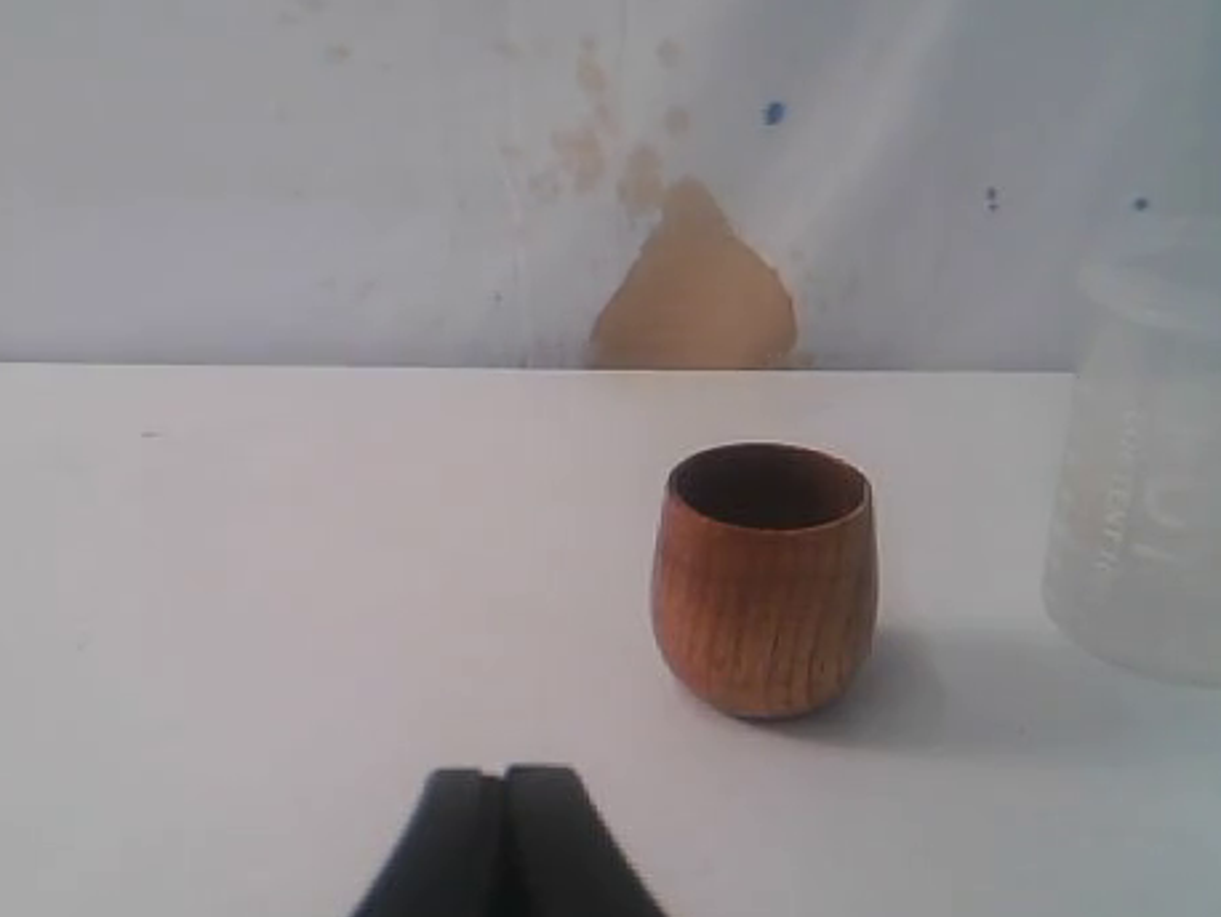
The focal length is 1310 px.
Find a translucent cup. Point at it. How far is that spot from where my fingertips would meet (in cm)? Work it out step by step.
Where the fingertips would meet: at (496, 840), depth ≈ 12.0 cm
Translucent cup: at (1203, 470), depth ≈ 43.5 cm
Ahead = object depth - fingertip depth = 43.5 - 12.0 = 31.5 cm
Right of the fingertips ≈ 23.6 cm
Down from the fingertips ≈ -3.9 cm
Total distance = √(ahead² + right² + down²) = √(31.5² + 23.6² + (-3.9)²) = 39.6 cm
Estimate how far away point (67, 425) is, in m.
0.69
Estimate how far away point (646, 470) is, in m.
0.62
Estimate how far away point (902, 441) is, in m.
0.64
